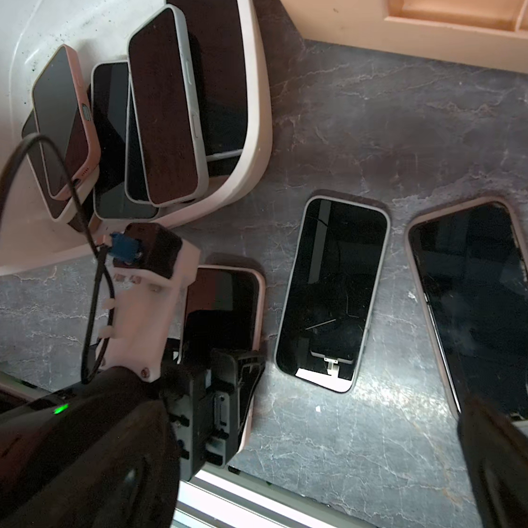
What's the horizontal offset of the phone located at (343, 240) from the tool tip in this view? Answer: 0.028 m to the right
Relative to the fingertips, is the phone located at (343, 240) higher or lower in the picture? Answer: higher
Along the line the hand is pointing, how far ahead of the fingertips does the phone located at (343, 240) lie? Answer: 0.181 m
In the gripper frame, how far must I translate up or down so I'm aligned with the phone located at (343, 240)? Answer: 0.031 m down
